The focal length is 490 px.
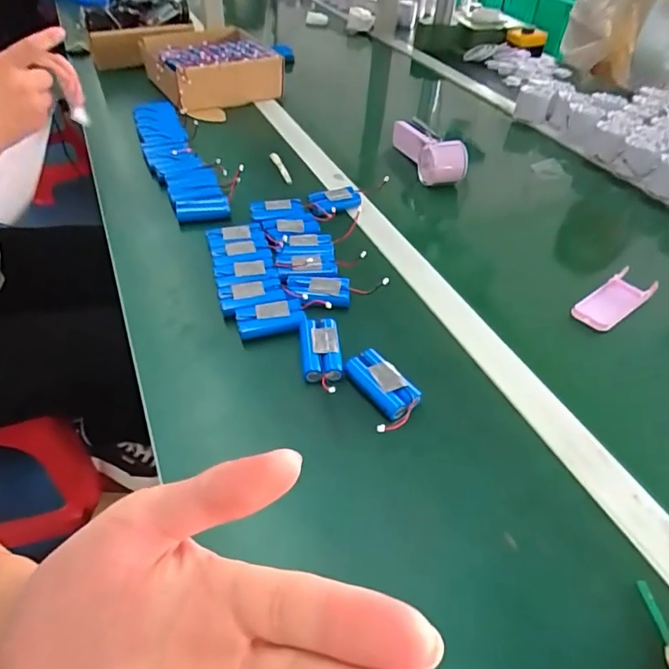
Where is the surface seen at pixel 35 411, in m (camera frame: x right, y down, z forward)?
(-0.450, 0.117, 0.725)

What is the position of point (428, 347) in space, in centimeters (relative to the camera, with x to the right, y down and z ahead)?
(8.9, 1.2, 46.7)

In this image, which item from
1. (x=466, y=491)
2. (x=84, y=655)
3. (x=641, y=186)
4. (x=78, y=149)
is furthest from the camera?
(x=78, y=149)

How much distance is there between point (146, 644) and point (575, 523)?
31.3 cm

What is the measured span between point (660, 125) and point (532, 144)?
0.190m

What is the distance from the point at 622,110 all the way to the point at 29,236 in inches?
40.62

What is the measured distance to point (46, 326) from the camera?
723mm

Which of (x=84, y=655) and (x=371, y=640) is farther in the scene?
(x=84, y=655)

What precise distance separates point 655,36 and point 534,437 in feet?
3.543

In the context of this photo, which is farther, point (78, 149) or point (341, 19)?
point (78, 149)

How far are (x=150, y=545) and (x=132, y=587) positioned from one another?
13mm

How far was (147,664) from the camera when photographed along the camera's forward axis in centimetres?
14.9

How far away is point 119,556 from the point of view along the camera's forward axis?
0.161 m

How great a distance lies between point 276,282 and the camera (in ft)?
1.682

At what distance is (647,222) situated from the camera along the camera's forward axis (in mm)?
778

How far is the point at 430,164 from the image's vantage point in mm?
714

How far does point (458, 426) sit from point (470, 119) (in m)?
1.024

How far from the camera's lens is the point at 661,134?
780mm

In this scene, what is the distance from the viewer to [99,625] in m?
0.154

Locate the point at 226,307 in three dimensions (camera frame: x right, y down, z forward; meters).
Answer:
(-0.108, -0.027, 0.491)

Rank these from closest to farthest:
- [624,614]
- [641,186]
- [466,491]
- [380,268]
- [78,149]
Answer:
[624,614], [466,491], [380,268], [641,186], [78,149]

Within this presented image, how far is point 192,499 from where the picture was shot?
0.163 metres

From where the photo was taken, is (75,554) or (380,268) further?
(380,268)
